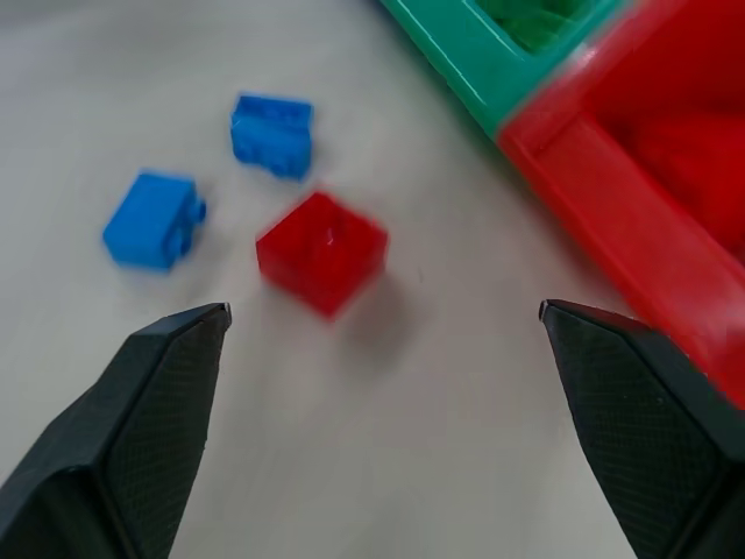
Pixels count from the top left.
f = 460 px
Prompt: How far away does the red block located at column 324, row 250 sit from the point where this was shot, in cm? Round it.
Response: Approximately 14 centimeters.

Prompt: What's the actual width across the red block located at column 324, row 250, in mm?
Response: Approximately 34 millimeters.

